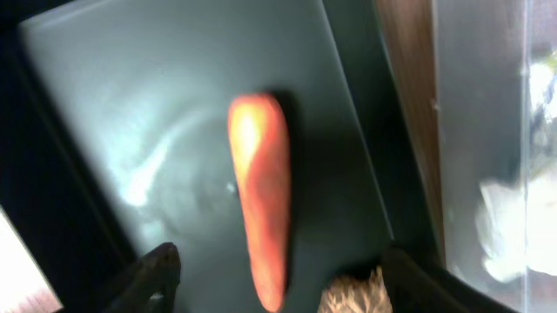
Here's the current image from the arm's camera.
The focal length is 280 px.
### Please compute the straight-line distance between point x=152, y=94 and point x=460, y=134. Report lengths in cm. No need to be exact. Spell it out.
eighteen centimetres

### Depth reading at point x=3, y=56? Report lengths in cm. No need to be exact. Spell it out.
fifteen centimetres

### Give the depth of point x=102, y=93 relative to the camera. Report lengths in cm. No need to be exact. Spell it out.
sixteen centimetres

